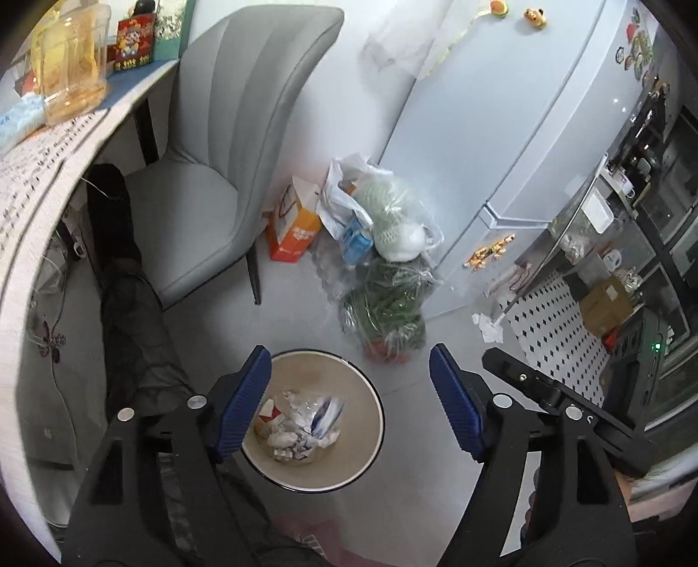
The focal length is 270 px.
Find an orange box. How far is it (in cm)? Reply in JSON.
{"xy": [294, 225], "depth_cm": 89.6}
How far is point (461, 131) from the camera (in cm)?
61.9
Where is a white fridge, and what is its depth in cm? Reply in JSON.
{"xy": [495, 140], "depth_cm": 53.8}
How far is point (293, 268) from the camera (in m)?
1.05
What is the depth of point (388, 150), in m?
0.92
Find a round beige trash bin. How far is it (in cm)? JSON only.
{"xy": [316, 373], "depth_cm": 48.6}
